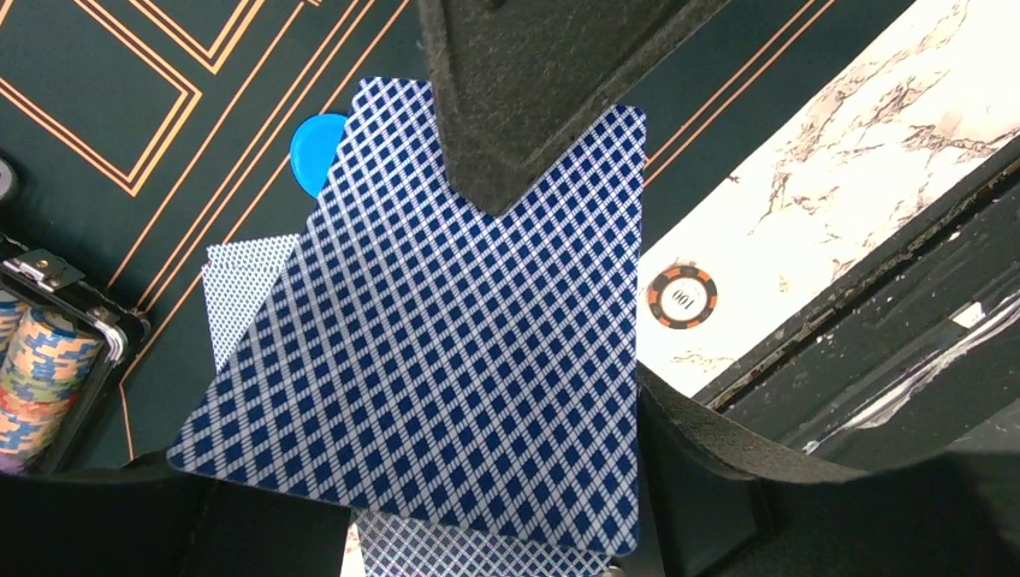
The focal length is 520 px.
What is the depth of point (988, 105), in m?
0.28
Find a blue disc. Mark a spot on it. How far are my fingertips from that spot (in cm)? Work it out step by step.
Where the fingertips would meet: at (489, 360), depth ≈ 14.9 cm
Blue disc: at (320, 131), depth ≈ 28.6 cm
Ahead = object depth − fingertip depth = 28.6 − 14.9 = 13.7 cm
Right of the fingertips ≈ -10.0 cm
Down from the fingertips ≈ -10.9 cm
Straight-line distance = √(ahead² + right² + down²) = √(13.7² + (-10.0)² + (-10.9)²) = 20.2 cm
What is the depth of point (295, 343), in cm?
8.2
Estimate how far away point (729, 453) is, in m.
0.07
